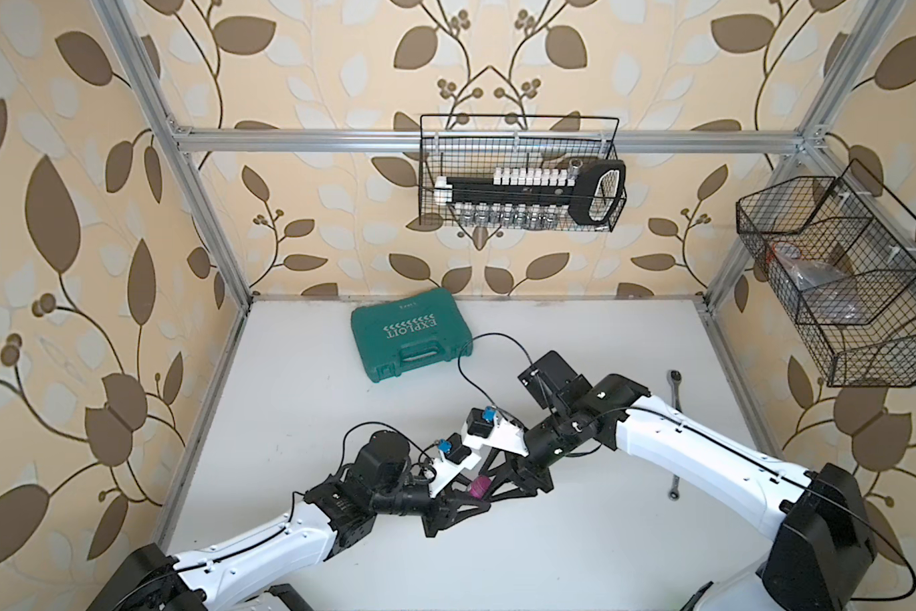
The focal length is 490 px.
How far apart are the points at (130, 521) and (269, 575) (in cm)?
47.7
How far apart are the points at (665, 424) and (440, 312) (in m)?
0.679
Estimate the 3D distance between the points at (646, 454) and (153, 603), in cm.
52.4
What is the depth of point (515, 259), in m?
1.187
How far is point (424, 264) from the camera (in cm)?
119.7
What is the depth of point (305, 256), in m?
1.177
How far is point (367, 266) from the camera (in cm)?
119.8
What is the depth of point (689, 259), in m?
1.176
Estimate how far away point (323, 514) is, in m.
0.594
